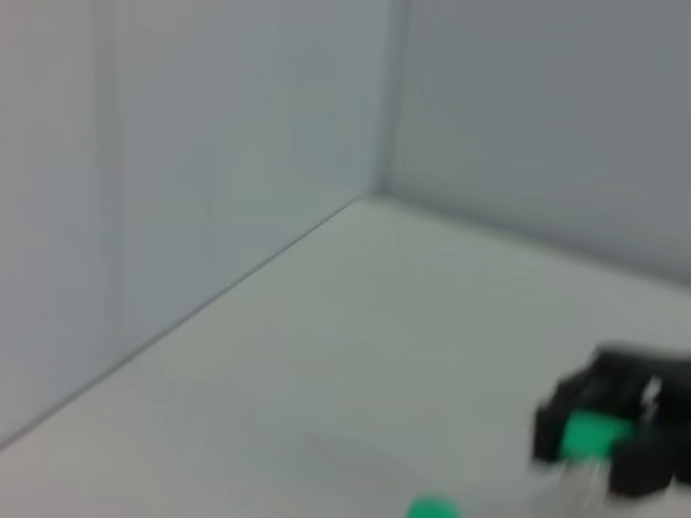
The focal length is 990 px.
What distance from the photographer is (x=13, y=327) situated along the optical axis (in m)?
0.550

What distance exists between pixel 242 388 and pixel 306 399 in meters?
0.043

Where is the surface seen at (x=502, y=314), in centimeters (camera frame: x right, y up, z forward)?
(12.2, -4.3, 77.4)

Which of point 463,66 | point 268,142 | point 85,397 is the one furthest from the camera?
point 463,66

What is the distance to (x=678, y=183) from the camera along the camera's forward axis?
2.754ft

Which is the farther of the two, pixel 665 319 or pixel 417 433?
pixel 665 319

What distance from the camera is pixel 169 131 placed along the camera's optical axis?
24.67 inches

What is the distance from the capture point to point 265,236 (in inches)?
31.05

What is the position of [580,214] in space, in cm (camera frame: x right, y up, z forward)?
(20.8, 3.9, 88.9)

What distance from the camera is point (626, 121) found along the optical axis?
0.839m

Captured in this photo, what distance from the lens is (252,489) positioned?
0.561m

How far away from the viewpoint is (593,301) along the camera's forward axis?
811 mm

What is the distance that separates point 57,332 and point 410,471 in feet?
0.741

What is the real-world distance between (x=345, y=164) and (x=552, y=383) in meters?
0.295

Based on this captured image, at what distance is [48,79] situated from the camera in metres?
0.516

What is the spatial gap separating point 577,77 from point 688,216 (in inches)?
5.86

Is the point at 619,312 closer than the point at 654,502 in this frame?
No

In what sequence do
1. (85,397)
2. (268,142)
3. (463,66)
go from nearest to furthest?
(85,397) < (268,142) < (463,66)

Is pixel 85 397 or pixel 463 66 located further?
pixel 463 66

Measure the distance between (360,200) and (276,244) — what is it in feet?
0.492

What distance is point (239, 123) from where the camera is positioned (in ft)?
2.305

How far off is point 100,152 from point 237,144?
15.2 centimetres

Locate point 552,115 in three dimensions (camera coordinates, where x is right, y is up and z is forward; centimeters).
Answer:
(17.7, 12.3, 86.5)
